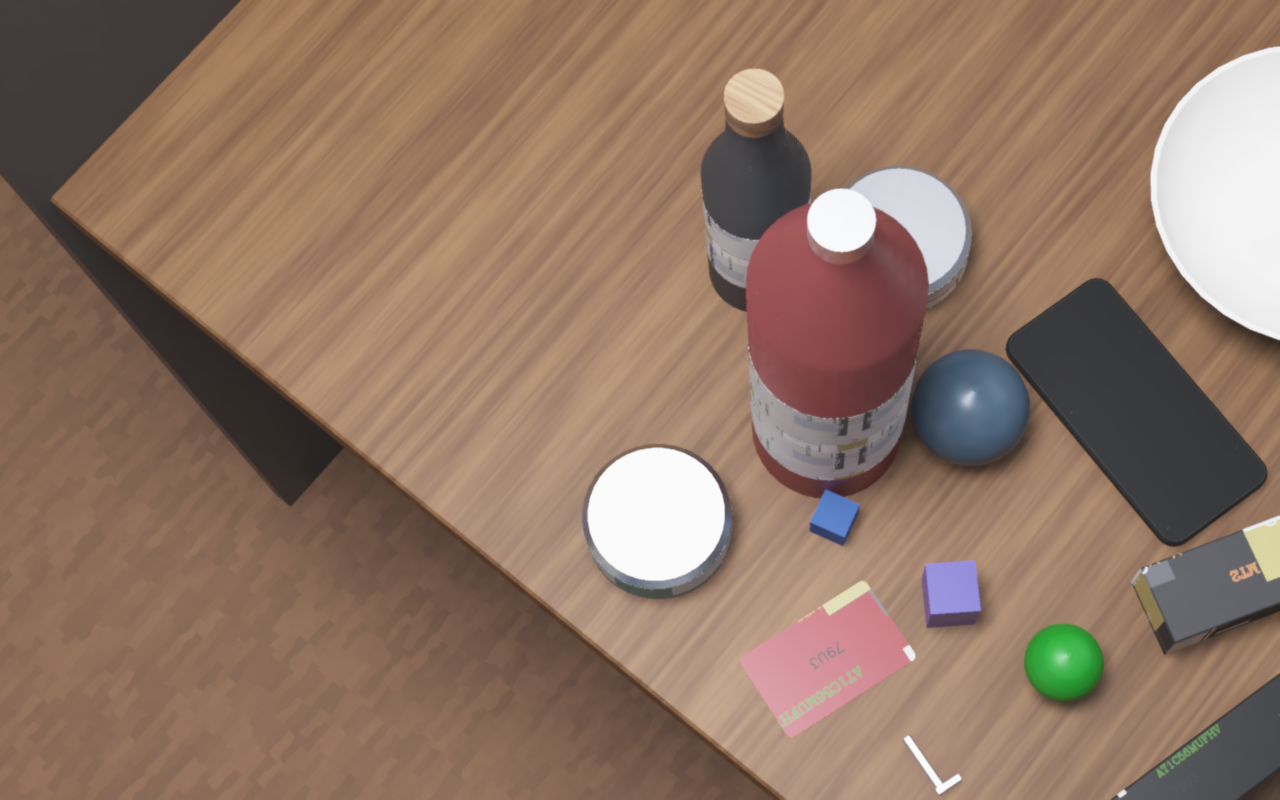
Q: Under 500 mm from the camera, the ball at x=970, y=407? Yes or no?
A: no
Q: Under 2000 mm from the camera, the phone at x=1136, y=412? Yes or no?
A: yes
Q: Under 700 mm from the camera, the can at x=657, y=521? Yes or no?
A: no
Q: Under 2000 mm from the camera, the hex key at x=929, y=770? Yes or no?
A: yes
Q: Under 2000 mm from the camera, the surface at x=639, y=557? Yes or no?
A: yes
Q: Under 900 mm from the camera, the surface at x=1216, y=443? Yes or no?
A: no
Q: How far off is the surface at x=1216, y=443 from the hex key at x=929, y=770, in mm?
A: 252
Q: Determine whether the surface at x=1261, y=103 is located at a distance greater than 3000 mm from the camera. Yes or no?
A: no
